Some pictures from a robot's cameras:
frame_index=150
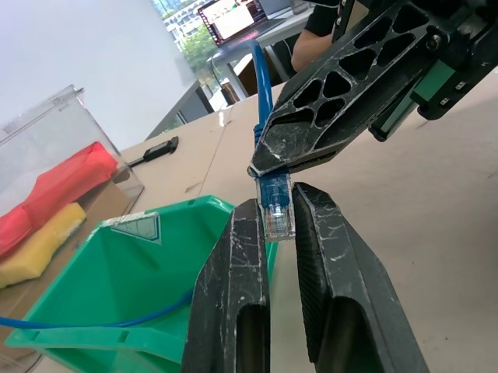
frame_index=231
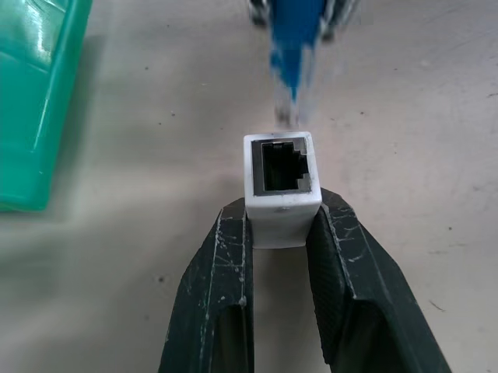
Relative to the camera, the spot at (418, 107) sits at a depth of 5 inches.
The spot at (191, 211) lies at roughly 4 inches from the camera.
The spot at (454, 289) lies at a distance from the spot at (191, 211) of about 3 inches.
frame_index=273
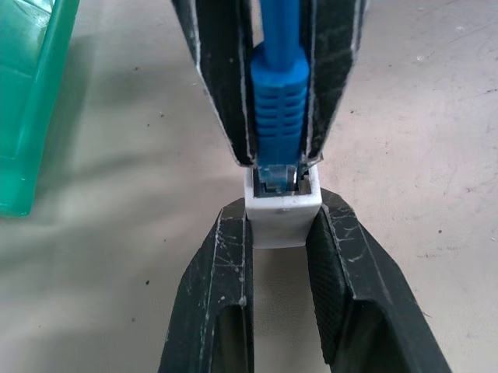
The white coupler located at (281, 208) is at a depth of 3 inches.
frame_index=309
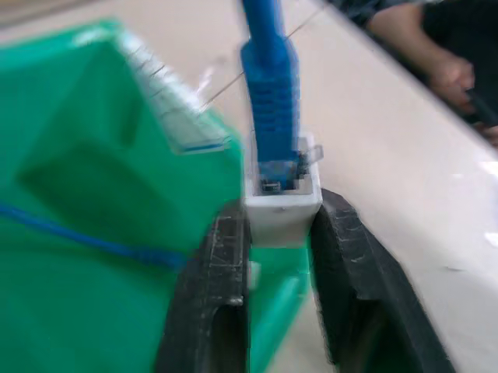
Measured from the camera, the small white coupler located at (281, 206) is 3 inches away.
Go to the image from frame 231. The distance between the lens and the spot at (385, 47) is 5 inches.
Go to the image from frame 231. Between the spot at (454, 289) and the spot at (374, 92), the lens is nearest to the spot at (454, 289).
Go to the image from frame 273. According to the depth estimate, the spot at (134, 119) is 5 inches from the camera.
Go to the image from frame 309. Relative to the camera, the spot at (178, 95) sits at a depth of 6 inches.
